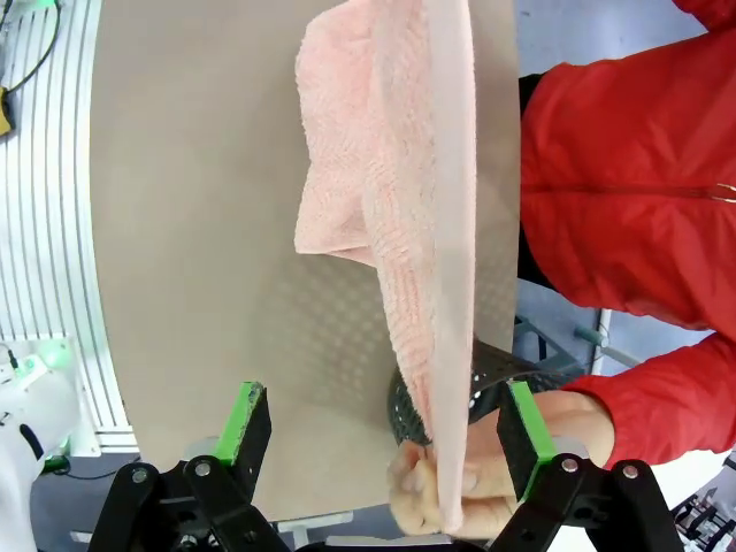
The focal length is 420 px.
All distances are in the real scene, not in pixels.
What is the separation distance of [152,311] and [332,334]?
0.809ft

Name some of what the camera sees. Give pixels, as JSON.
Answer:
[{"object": "towel", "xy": [391, 174]}]

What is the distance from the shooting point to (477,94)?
544mm

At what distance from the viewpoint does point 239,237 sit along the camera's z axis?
1.658 feet

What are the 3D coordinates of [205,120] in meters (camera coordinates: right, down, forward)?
(-0.203, -0.201, 0.462)

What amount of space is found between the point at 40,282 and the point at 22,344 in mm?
124

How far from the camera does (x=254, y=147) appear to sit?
487 mm

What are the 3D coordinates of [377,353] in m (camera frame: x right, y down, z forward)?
(0.012, 0.101, 0.587)

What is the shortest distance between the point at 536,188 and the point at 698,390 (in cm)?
38.1

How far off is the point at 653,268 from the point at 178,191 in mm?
584

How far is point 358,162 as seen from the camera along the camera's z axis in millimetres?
461

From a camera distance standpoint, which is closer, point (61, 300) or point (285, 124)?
point (285, 124)

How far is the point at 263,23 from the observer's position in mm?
452

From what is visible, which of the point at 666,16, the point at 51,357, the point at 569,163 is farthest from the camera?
the point at 666,16

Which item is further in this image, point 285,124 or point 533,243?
point 533,243

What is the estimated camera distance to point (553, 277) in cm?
64.1

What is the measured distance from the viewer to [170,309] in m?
0.499

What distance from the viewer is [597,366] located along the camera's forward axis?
1911mm
